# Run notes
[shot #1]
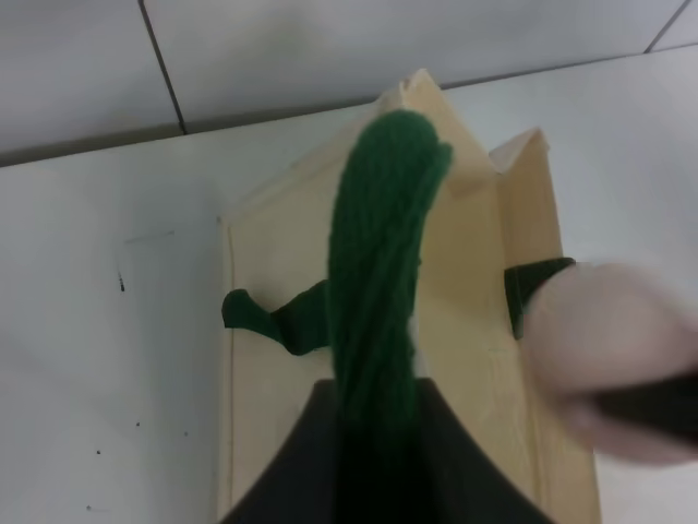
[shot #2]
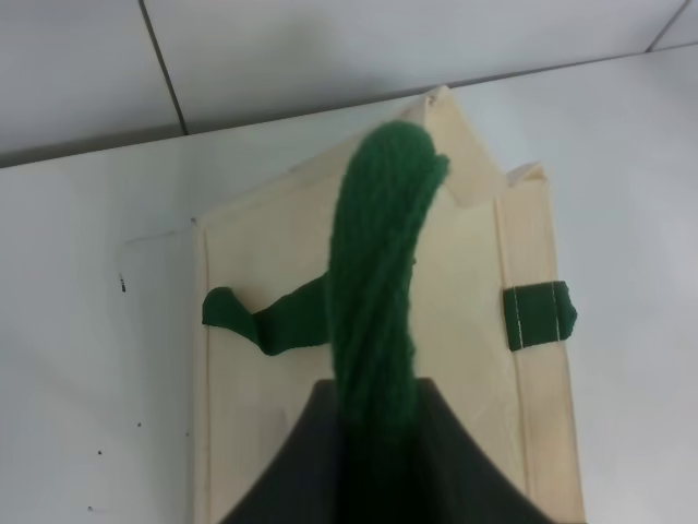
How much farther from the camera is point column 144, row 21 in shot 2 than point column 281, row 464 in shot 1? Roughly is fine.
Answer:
37 cm
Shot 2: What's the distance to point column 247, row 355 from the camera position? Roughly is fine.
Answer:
46 cm
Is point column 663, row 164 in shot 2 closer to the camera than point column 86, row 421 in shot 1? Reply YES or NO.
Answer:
NO
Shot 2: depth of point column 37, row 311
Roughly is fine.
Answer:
48 cm
